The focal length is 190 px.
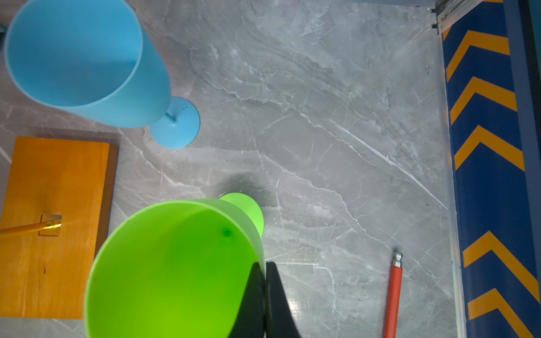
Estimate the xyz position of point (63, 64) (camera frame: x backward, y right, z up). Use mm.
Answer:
(-149, -158, 73)

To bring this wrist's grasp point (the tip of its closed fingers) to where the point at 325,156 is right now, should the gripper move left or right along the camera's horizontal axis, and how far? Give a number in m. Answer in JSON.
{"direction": "right", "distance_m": 0.099}

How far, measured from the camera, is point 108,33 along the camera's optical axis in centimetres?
15.9

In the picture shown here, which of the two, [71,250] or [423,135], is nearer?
[71,250]

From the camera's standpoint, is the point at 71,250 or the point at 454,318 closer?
the point at 71,250

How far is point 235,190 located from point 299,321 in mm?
200

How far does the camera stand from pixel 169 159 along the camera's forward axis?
0.931ft

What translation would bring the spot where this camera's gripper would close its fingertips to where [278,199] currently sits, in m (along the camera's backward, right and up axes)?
(-0.194, 0.022, 0.000)

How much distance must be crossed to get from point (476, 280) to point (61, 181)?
2.147 ft

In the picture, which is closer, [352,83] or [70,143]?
[70,143]

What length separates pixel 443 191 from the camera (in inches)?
12.11

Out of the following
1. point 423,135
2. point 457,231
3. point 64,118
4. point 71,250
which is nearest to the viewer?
point 71,250

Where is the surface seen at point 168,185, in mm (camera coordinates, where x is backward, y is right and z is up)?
(-280, -141, -30)

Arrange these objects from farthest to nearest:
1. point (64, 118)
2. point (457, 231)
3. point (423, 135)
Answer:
point (457, 231), point (423, 135), point (64, 118)

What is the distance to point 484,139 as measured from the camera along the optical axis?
31.7 centimetres

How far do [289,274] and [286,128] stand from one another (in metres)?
0.21

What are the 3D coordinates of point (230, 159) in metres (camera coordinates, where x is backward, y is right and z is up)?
(-0.290, -0.052, 0.006)

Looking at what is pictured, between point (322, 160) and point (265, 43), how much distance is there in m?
0.20

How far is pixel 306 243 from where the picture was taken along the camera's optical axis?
0.28 m

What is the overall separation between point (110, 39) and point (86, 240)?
234 mm

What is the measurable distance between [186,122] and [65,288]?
0.825 ft

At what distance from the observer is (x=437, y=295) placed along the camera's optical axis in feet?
0.96

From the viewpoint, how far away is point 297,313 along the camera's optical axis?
0.28 m

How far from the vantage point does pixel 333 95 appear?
1.019 ft

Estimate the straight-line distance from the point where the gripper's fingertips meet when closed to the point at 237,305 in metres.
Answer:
0.05

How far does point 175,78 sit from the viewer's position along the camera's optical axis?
29.6 centimetres

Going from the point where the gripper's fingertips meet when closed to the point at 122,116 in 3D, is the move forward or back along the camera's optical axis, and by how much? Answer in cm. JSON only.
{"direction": "forward", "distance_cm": 5.4}
